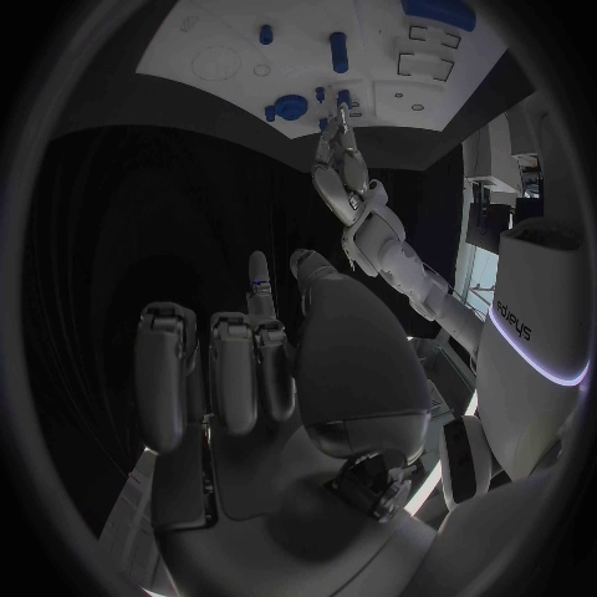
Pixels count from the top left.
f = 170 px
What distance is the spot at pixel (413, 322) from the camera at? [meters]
I'd estimate 1.281 meters.

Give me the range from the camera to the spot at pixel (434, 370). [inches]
Roughly 95.2 inches.

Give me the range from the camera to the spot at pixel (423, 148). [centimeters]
Its depth is about 33.0 centimeters.

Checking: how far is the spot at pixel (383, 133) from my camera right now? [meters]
Close to 0.314 meters.

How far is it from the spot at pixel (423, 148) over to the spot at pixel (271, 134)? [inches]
Looks like 17.4 inches.

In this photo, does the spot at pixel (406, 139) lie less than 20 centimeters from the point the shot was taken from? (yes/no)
No

